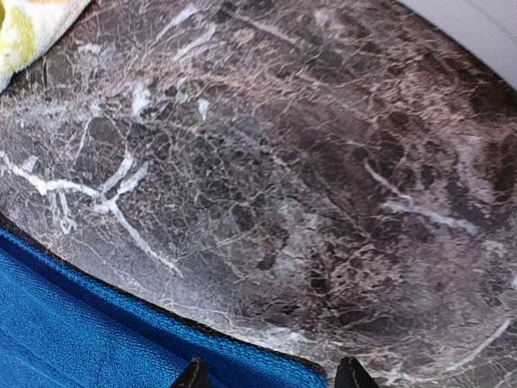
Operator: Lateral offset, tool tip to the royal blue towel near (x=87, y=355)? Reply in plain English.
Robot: It comes to 3.8 inches left.
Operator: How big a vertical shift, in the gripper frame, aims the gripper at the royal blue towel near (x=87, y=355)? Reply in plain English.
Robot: Move 1.3 inches down.
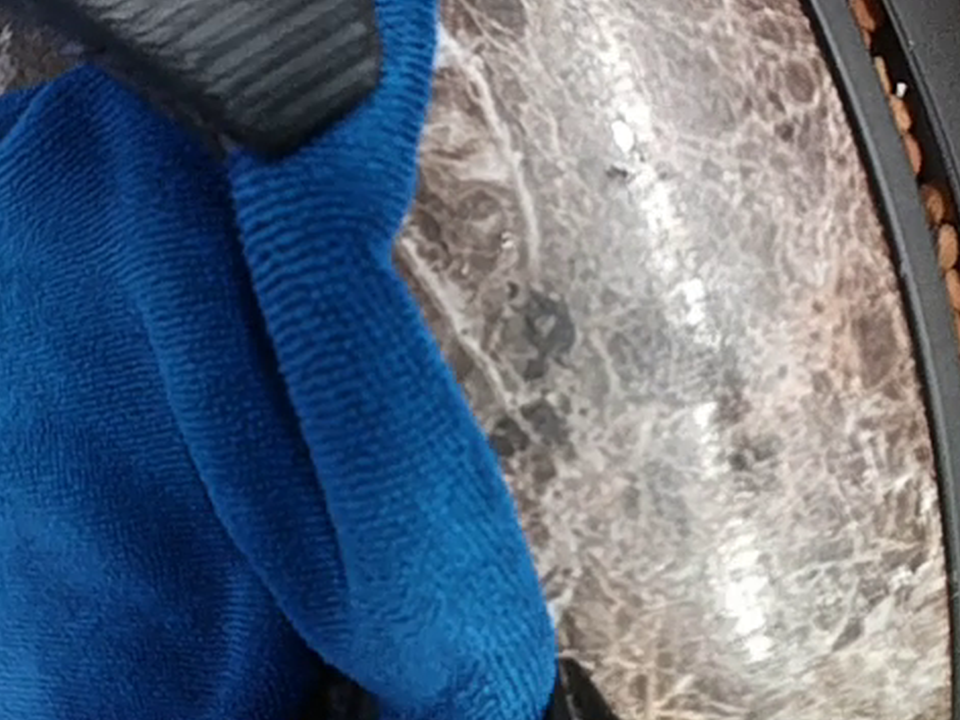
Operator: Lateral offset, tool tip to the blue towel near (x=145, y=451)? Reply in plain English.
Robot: It comes to 1.8 inches left.
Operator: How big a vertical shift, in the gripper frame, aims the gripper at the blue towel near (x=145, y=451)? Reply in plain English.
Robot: Move 1.2 inches up.
